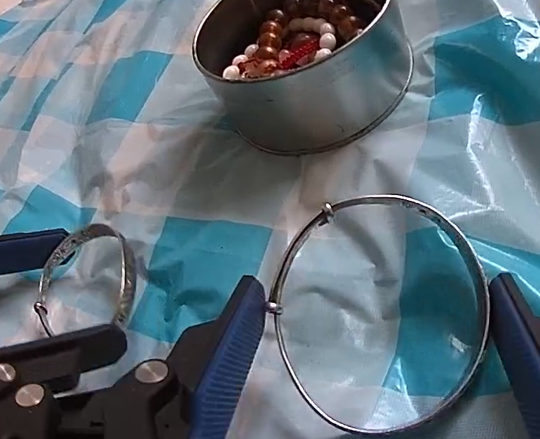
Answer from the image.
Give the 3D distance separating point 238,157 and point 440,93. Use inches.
3.8

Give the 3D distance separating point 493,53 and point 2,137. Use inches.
14.6

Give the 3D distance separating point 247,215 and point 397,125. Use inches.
2.9

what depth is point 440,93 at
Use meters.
0.174

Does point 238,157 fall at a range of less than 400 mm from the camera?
Yes

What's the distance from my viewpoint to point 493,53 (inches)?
6.2

